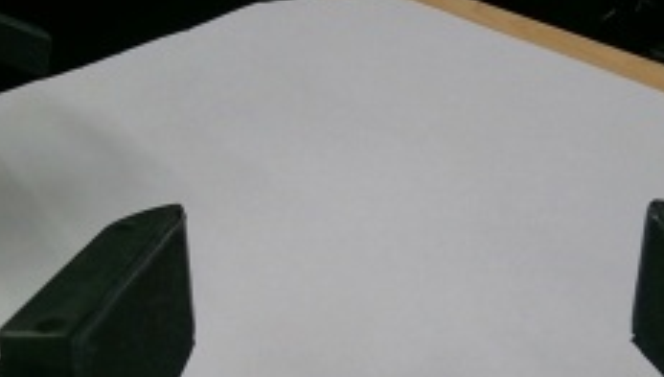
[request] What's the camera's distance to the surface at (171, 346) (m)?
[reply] approximately 0.088 meters
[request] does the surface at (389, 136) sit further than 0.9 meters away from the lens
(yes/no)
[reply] no
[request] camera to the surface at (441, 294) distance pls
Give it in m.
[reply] approximately 0.305 meters
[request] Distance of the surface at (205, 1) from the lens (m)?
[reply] approximately 1.347 meters
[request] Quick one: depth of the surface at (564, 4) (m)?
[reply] approximately 1.600 meters
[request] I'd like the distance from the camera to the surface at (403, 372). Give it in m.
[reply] approximately 0.272 meters
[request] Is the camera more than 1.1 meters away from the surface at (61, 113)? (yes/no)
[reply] no
